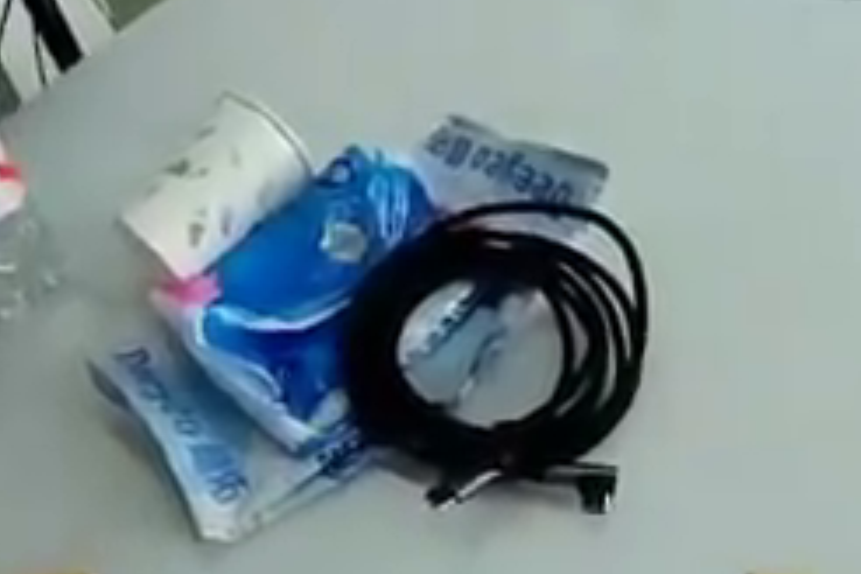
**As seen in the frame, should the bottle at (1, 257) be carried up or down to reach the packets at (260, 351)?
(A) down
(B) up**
A

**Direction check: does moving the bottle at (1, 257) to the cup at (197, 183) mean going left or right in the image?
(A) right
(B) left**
A

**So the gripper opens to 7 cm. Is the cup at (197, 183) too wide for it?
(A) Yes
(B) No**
B

